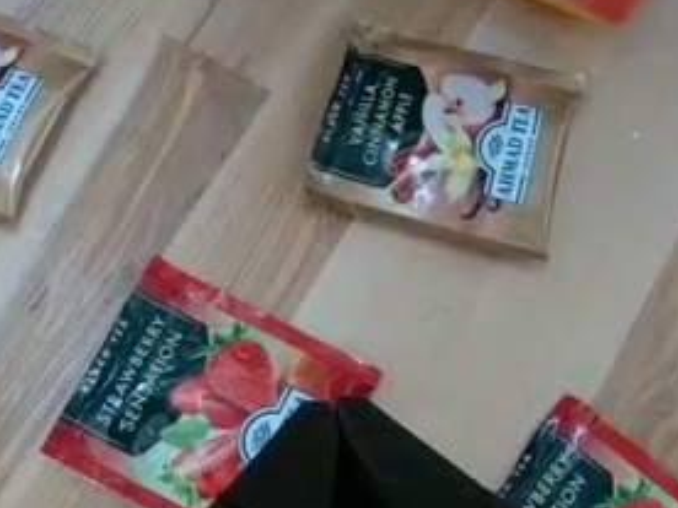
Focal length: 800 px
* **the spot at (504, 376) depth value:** 237 millimetres.
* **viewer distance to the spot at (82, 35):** 257 millimetres.
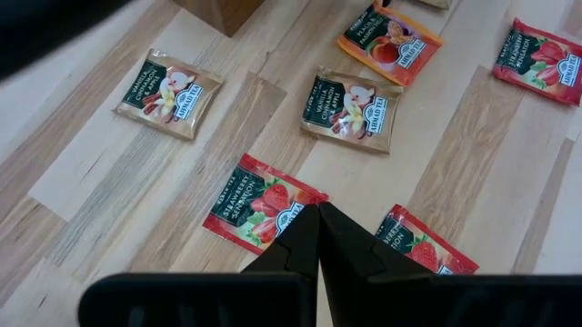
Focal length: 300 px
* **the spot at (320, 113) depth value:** 247 millimetres.
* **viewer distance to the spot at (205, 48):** 265 millimetres.
